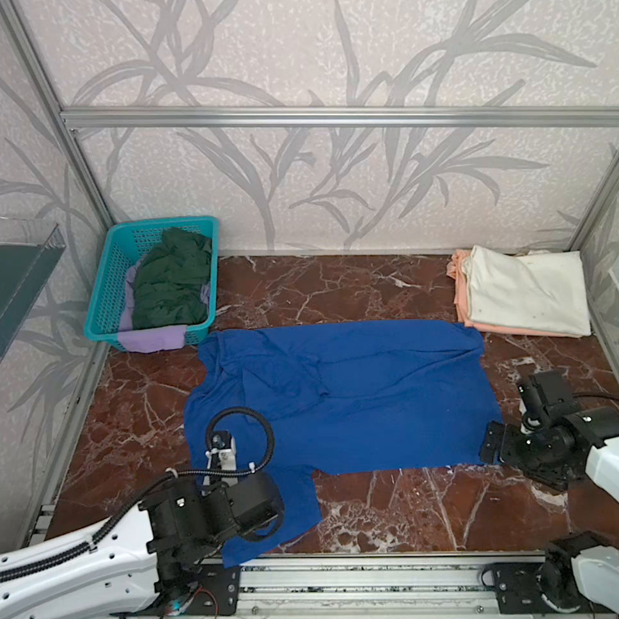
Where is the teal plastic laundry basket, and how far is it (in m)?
(123, 242), 1.177 m
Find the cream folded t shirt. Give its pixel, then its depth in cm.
(540, 293), 109.8 cm
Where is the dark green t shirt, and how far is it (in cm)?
(171, 280), 108.7 cm
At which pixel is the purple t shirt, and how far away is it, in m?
(146, 340), 0.945 m
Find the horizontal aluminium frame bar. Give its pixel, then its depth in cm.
(596, 117), 96.6 cm
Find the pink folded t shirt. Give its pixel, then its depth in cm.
(460, 262), 116.7 cm
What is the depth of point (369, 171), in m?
1.102
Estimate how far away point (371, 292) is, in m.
1.163
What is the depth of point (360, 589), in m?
0.766
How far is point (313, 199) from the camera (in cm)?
116.1
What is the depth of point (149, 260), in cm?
112.9
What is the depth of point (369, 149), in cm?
106.3
